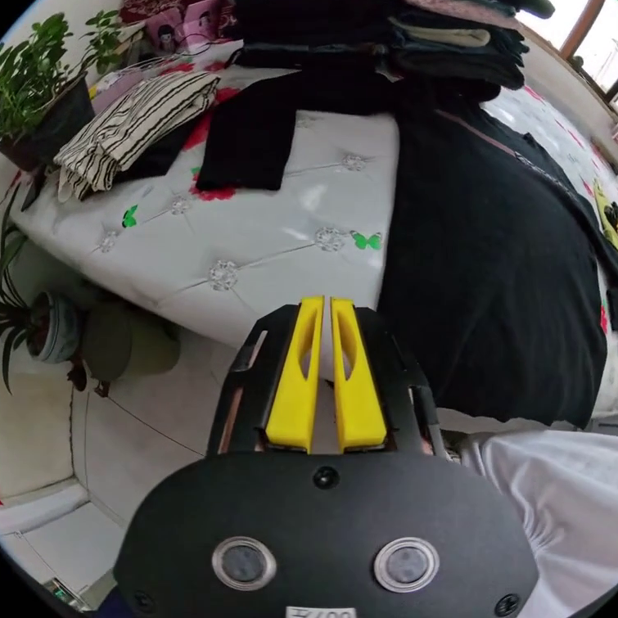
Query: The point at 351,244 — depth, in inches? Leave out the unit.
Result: 8.1
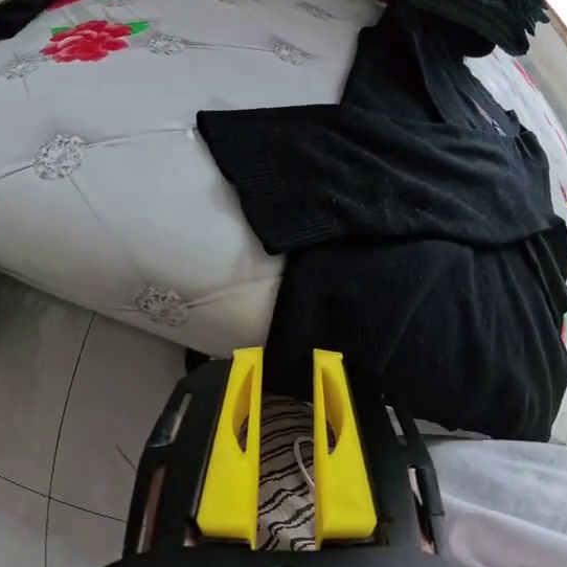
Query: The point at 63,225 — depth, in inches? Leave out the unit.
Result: 4.9
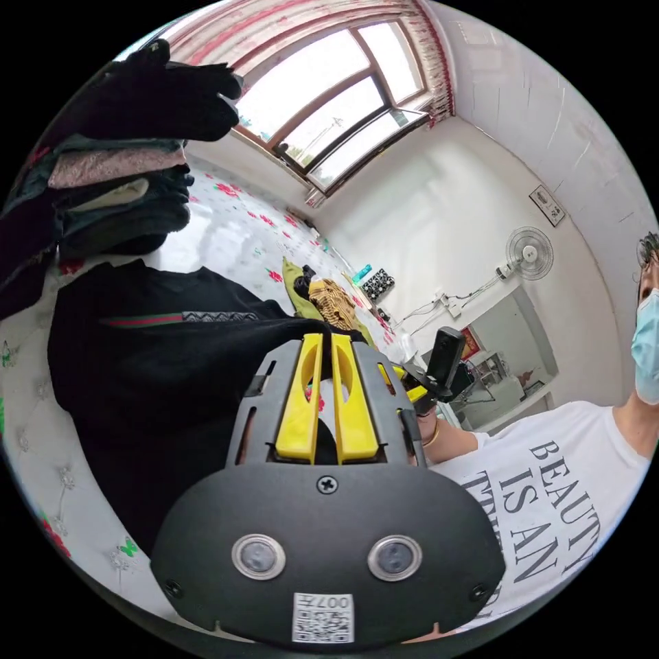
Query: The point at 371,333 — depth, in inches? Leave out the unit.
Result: 47.0
